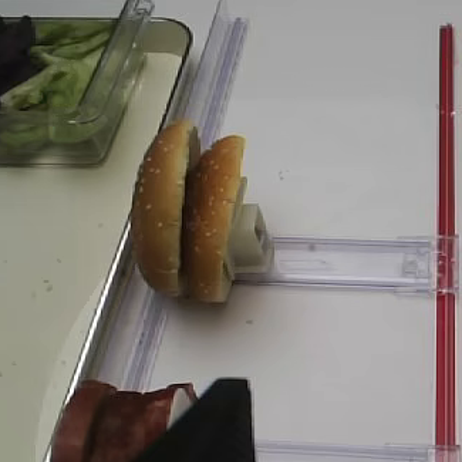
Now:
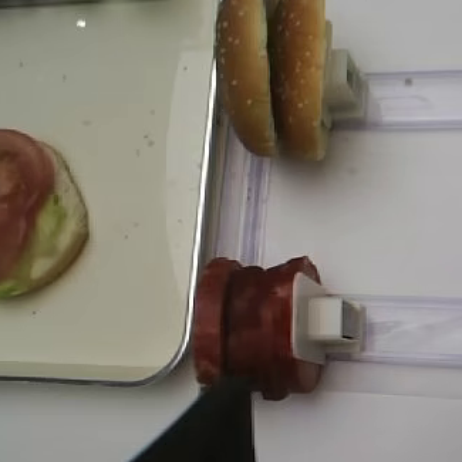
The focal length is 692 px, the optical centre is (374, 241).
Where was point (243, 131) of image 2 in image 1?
[147, 256]
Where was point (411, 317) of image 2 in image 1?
out of view
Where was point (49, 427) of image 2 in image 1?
out of view
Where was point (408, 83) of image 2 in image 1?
[312, 248]
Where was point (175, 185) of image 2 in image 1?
[66, 326]
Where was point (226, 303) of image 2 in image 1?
[97, 418]
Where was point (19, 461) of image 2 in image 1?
out of view
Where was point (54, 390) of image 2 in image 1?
out of view
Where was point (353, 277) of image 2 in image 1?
hidden
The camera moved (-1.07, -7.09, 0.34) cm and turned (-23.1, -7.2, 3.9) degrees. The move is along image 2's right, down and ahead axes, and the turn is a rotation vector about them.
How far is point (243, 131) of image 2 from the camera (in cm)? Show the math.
Match in image 1: (147, 256)
Lens distortion: small
Corrected for the turn = (147, 256) rotated by (23.1, 7.2, -3.9) degrees = (220, -18)
Shift in y = -18 − 131 = -149 px
Pixels from centre = -18 − 241 = -259 px
Depth = (focal length × move down − pixels from centre × move ahead) ÷ shift = (692 × (-7.09) − (-259) × 0.34) ÷ (-149) = (-4906.28 − (-88.06)) ÷ (-149) = -4818.22 ÷ (-149) = 32.3 cm
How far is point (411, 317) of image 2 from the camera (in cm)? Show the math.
Match in image 1: out of view, so can't triangulate
Depth ≈ 35.1 cm
